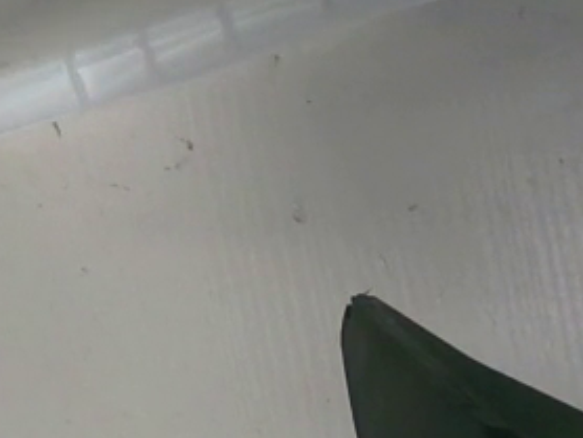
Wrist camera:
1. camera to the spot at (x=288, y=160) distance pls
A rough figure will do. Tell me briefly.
The spot at (x=288, y=160) sits 26 centimeters from the camera.
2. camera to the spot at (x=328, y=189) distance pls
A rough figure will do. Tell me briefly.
The spot at (x=328, y=189) sits 26 centimeters from the camera.
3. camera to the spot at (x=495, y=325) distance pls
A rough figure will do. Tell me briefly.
The spot at (x=495, y=325) sits 25 centimeters from the camera.
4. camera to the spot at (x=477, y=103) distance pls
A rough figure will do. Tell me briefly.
The spot at (x=477, y=103) sits 23 centimeters from the camera.
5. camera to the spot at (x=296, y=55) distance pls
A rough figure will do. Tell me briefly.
The spot at (x=296, y=55) sits 24 centimeters from the camera.
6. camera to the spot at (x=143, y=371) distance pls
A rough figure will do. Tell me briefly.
The spot at (x=143, y=371) sits 31 centimeters from the camera.
